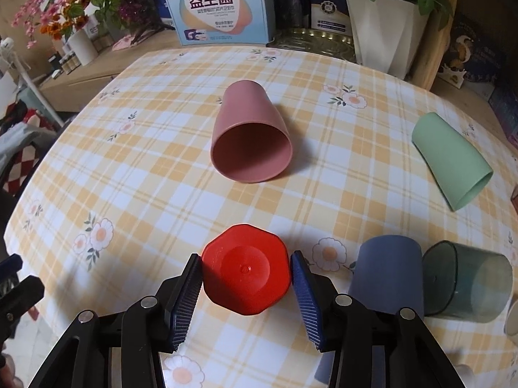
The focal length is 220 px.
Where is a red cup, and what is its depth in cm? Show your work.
Location: (245, 263)
Edges: (203, 272), (289, 267)
Span in the image = sqrt((289 - 203)^2 + (272 - 267)^2) = 86 px
Real span ≈ 4.4 cm
Depth = focal length * real span / span in the image = 220 * 4.4 / 86 = 11.3 cm
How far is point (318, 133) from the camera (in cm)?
24.0
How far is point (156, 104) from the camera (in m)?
0.31
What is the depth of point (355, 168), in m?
0.21
